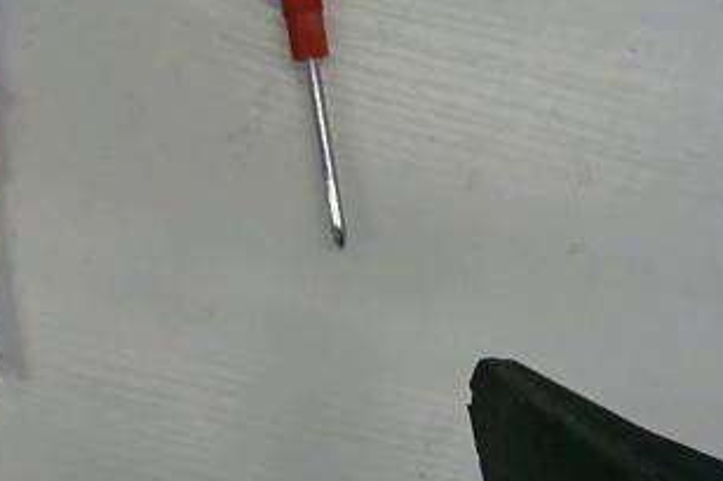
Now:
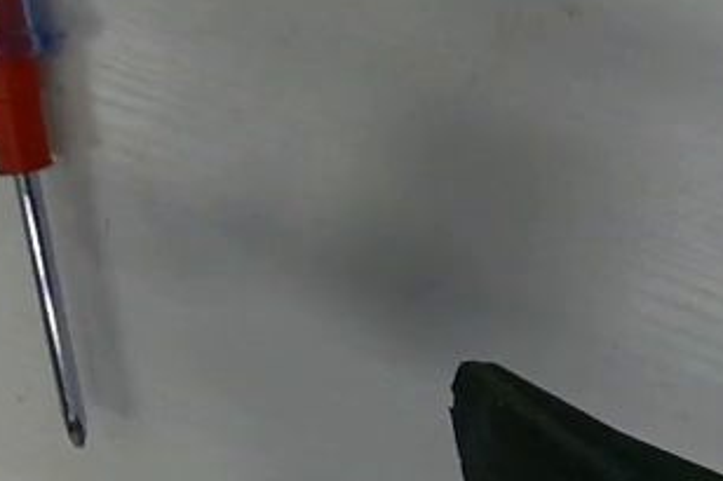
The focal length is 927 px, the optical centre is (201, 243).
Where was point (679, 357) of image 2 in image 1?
[385, 289]
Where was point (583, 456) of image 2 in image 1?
on the gripper
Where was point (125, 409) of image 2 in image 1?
[23, 374]
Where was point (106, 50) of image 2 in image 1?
[18, 114]
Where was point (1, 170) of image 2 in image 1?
out of view
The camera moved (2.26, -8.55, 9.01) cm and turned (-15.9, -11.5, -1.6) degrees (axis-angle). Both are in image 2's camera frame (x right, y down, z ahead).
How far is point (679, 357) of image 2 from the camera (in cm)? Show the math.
Same point in image 1: (385, 289)
Lens distortion: small
Without the rotation = (385, 289) rotated by (15.9, 11.5, 1.6) degrees = (600, 30)
Shift in y = 30 - 357 = -327 px
Pixels from centre = 30 - 243 = -213 px
Depth = (focal length * move down - pixels from centre * move ahead) / shift = (927 * (-8.55) - (-213) * 9.01) / (-327) = (-7925.85 - (-1919.13)) / (-327) = -6006.72 / (-327) = 18.4 cm
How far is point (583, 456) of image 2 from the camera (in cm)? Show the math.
Same point in image 1: it moves with the camera, so can't triangulate
Depth ≈ 10.0 cm
